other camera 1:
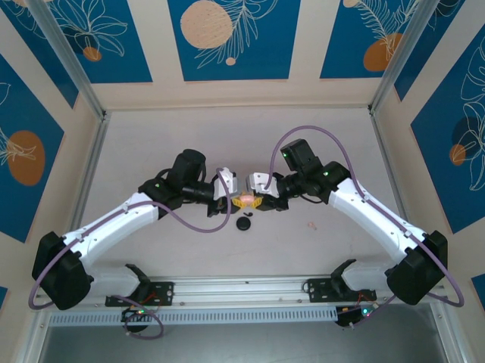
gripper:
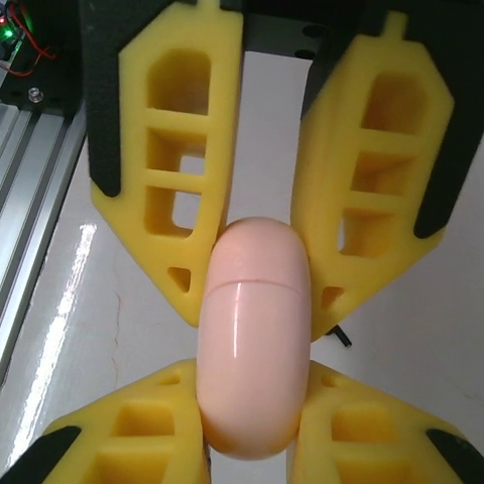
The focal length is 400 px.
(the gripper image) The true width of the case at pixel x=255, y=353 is 0.020 meters.
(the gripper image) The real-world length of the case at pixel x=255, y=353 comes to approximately 0.043 meters.
